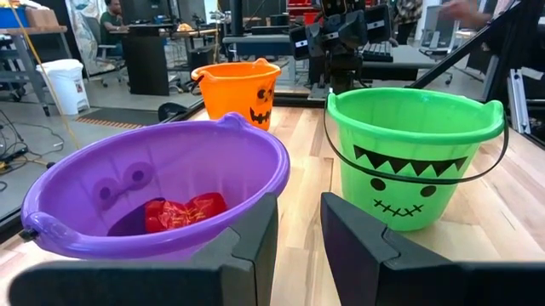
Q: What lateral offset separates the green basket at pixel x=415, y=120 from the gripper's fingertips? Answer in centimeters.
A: For the green basket at pixel x=415, y=120: 17.5 cm to the right.
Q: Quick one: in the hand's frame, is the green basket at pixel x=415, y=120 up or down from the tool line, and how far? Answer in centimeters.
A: In the tool frame, the vertical correction needed to align with the green basket at pixel x=415, y=120 is 2.5 cm down.
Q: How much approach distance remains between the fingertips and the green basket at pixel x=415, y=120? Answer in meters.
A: Estimated 0.263 m.
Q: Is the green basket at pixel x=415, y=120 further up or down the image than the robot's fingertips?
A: The green basket at pixel x=415, y=120 is further up in the image.
